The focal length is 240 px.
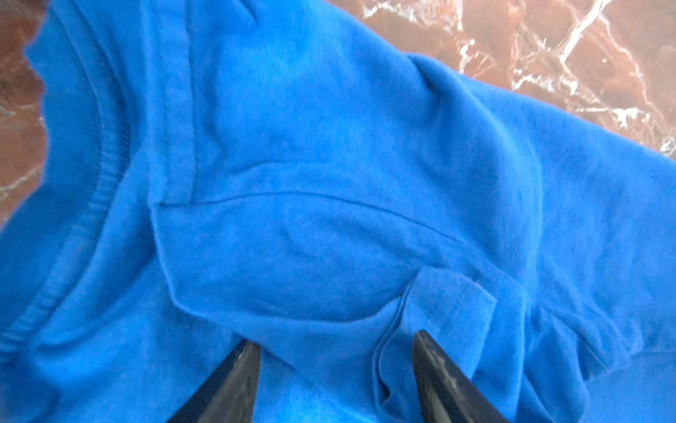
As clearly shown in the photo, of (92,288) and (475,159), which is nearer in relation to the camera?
(92,288)

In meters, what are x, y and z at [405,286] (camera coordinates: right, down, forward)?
(0.031, 0.032, 0.106)

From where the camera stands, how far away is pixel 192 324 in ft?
0.299

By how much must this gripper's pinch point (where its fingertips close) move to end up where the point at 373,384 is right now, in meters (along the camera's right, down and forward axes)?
(0.016, 0.018, 0.006)

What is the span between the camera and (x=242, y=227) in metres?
0.091

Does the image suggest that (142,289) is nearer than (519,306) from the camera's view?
Yes

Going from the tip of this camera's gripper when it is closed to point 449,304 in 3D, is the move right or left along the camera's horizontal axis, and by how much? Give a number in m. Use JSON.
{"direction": "right", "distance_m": 0.049}

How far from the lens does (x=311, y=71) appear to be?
0.295 ft

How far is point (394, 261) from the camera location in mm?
107

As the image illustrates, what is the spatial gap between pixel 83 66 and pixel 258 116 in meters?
0.064

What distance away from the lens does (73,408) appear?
3.19 inches

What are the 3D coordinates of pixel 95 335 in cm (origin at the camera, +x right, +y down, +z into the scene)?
(-8.8, 4.2, 8.6)

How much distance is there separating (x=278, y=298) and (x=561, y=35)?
0.680ft

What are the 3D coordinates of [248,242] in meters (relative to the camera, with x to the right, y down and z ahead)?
(-0.035, 0.012, 0.092)

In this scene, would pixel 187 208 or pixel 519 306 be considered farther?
pixel 519 306

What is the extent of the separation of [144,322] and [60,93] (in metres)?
0.083

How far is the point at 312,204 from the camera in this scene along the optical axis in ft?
0.326

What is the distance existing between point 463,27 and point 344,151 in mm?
98

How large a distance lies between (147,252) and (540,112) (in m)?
0.184

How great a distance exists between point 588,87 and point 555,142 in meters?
0.058

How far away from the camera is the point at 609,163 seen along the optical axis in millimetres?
125

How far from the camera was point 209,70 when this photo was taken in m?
0.077

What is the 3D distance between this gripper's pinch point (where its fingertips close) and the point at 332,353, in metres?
0.006

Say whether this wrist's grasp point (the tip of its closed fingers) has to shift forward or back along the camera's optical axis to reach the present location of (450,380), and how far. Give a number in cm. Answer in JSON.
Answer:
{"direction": "back", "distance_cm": 2.6}

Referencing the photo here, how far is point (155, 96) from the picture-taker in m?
0.064
